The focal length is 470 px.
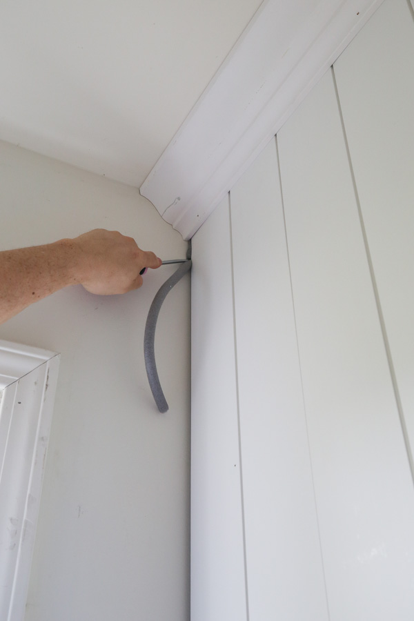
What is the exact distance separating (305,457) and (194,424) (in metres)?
0.33

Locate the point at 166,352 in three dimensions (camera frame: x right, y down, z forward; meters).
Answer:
(-0.08, 0.09, 0.97)

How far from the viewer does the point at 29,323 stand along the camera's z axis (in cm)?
85

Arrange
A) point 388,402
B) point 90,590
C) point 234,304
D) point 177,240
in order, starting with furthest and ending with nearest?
point 177,240 → point 234,304 → point 90,590 → point 388,402

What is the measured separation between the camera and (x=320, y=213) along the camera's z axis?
27.8 inches

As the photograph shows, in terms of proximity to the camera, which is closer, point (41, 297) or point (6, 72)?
point (41, 297)

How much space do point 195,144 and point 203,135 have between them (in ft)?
0.10

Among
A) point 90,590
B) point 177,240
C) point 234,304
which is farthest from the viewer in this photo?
point 177,240

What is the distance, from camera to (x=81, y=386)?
2.79ft

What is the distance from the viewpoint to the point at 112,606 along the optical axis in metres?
0.74

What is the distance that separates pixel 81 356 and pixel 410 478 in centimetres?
60

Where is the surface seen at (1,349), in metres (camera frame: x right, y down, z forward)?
(-0.35, 0.07, 0.79)

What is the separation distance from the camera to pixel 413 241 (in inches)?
21.4

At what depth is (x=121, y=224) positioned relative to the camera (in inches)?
41.8

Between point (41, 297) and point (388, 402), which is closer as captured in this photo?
point (388, 402)

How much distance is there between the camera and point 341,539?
0.54m

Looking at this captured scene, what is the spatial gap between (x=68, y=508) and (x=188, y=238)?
64cm

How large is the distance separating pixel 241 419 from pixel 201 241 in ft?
1.50

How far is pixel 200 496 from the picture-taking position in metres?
0.84

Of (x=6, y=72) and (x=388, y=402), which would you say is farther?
(x=6, y=72)

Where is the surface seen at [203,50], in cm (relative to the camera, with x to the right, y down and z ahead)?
(-1, -48, 87)

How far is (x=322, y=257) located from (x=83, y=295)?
19.0 inches

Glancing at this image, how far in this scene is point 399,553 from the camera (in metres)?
0.48
